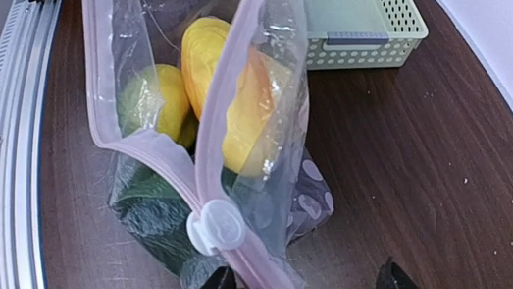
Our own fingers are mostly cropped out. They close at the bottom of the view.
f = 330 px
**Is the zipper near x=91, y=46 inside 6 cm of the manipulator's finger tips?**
no

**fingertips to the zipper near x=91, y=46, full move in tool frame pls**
left by 10.9 cm, up by 5.5 cm, forward by 8.2 cm

